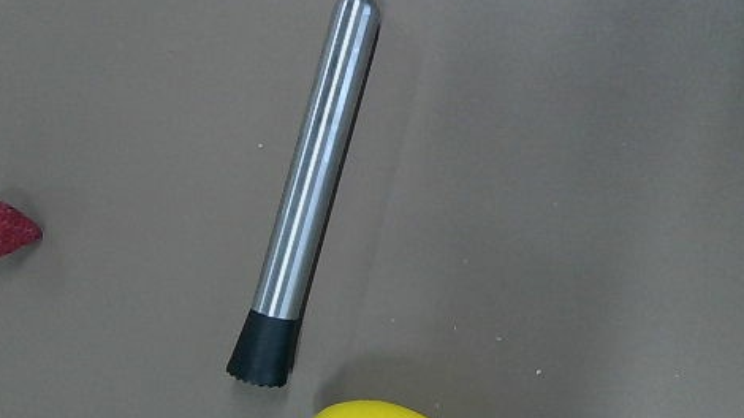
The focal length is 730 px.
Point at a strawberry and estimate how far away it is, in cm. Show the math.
Location: (2, 230)
Edges: (5, 203), (5, 254)
Apparent size = 254 - 203 = 51 px
True size ~ 2.9 cm
Depth = focal length * true size / apparent size = 730 * 2.9 / 51 = 41.5 cm
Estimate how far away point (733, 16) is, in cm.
34.8
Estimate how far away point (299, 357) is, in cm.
39.1
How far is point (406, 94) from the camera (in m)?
0.39
